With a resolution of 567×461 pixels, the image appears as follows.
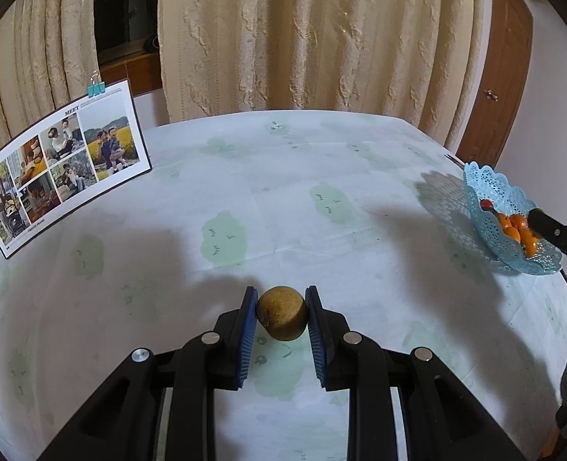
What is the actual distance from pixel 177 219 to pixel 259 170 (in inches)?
4.75

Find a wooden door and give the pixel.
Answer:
[502, 76]

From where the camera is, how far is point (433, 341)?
0.146 metres

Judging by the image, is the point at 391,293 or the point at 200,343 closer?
the point at 200,343

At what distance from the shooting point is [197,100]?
1.753ft

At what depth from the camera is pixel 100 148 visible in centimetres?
22.8

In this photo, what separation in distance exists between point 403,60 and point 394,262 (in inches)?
29.82

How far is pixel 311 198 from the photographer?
10.15 inches

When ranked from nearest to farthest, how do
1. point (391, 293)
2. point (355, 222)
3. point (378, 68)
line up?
point (391, 293) → point (355, 222) → point (378, 68)

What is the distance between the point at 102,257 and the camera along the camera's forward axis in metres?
0.184

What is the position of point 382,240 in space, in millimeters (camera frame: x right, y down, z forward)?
(99, 10, 221)

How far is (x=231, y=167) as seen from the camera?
0.293 meters

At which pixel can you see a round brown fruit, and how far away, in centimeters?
(282, 313), 10.3 centimeters

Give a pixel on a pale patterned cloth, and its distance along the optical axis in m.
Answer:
(284, 195), 0.259 m

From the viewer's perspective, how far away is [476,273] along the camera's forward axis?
0.193 meters

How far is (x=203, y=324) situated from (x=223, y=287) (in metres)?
0.035

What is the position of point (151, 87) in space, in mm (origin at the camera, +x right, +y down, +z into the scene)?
(-367, -400, 492)

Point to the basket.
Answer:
(492,187)

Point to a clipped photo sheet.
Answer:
[62, 161]

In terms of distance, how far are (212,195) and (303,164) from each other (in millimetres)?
131

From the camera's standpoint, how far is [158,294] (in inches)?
6.54
